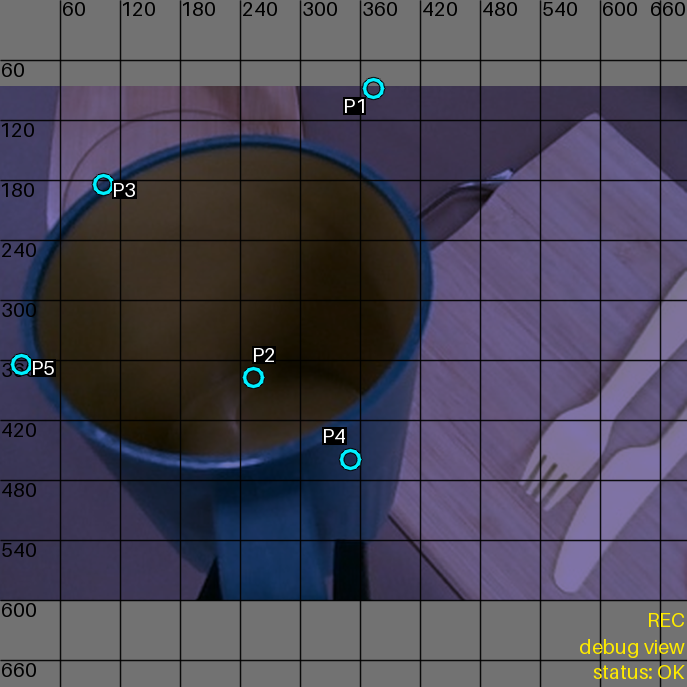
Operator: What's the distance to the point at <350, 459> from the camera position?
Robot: 5.3 in
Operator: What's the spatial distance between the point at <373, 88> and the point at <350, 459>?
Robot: 13.4 in
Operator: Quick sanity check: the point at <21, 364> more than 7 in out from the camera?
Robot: yes
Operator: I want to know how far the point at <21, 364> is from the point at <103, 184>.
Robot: 9.1 in
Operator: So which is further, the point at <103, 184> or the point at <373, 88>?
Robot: the point at <373, 88>
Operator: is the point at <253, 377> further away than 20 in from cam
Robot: no
